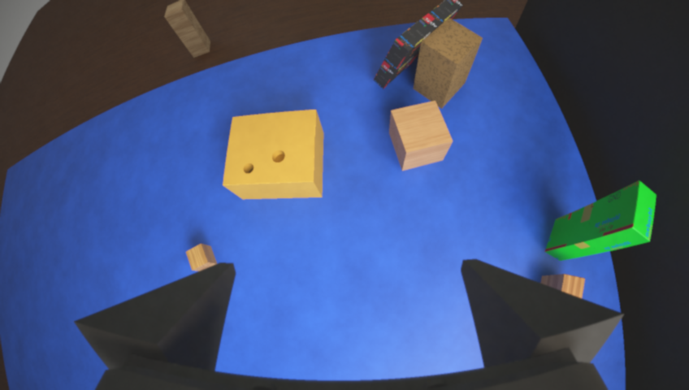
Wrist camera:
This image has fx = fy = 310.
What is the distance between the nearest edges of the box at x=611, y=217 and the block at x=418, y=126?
19.2 centimetres.

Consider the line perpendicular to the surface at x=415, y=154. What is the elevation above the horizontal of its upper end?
1°.

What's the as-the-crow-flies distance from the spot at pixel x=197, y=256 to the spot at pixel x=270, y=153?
17.2 centimetres.

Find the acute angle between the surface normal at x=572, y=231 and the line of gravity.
90°.

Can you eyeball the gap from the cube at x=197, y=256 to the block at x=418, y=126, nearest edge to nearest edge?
28.7 centimetres.

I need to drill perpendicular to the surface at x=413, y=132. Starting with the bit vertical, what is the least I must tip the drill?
0°.

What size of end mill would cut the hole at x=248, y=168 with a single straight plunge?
1.4 centimetres.

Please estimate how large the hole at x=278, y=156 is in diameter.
1.7 centimetres.

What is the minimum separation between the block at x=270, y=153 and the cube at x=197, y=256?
8.2 centimetres.

